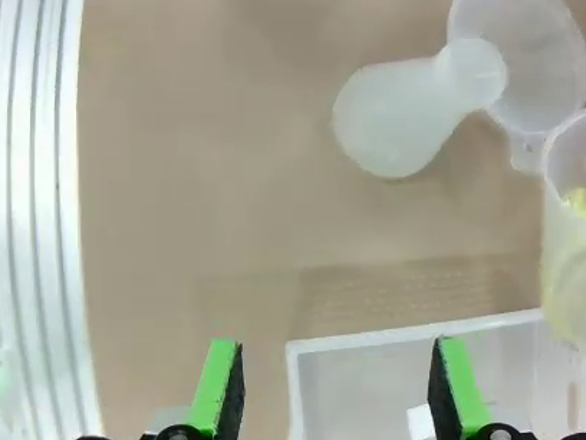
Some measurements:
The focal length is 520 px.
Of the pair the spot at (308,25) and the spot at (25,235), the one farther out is the spot at (25,235).
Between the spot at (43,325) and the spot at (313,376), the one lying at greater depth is the spot at (43,325).
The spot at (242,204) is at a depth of 44.3 cm.
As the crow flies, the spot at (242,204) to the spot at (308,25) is 17.9 cm.
